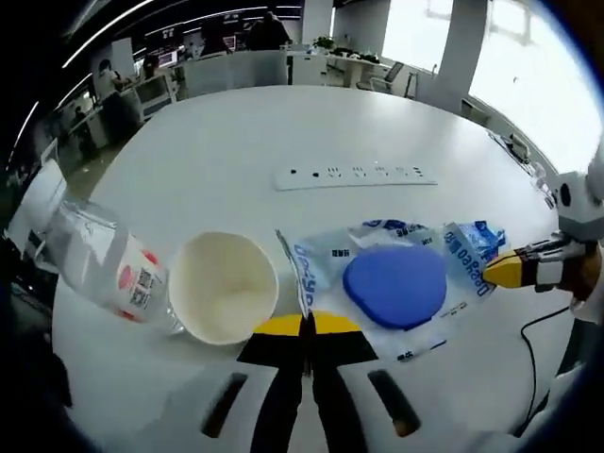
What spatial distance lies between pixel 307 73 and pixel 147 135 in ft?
8.64

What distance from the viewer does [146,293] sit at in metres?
0.09

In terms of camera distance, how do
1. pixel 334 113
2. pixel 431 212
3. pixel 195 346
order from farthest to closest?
1. pixel 334 113
2. pixel 431 212
3. pixel 195 346

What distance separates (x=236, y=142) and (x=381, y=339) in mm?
373

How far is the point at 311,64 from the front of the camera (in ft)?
6.95

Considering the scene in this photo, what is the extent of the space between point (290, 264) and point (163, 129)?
52.2 centimetres

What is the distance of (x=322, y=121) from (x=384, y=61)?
401.3 cm

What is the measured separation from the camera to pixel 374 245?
0.17 m

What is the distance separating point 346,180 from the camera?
283 millimetres

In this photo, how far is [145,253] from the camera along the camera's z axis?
9.7 cm

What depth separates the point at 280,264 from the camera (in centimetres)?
19.7

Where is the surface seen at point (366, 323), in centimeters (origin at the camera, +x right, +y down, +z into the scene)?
(4.2, 7.1, 12.6)

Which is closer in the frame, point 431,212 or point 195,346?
point 195,346

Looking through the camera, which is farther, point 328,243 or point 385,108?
point 385,108

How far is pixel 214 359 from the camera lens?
132mm

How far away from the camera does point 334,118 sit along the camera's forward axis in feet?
1.41

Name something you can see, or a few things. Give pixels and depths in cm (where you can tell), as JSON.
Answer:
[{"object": "paper cup", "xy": [223, 299]}, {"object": "white power strip", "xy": [357, 175], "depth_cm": 29.3}, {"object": "round white table", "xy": [236, 142], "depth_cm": 33.8}, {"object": "clear plastic bag", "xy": [377, 283]}, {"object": "black cable", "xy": [525, 331]}, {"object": "clear bottle", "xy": [94, 264]}]

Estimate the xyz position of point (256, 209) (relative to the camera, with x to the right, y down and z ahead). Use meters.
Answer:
(-0.063, -0.018, 0.239)
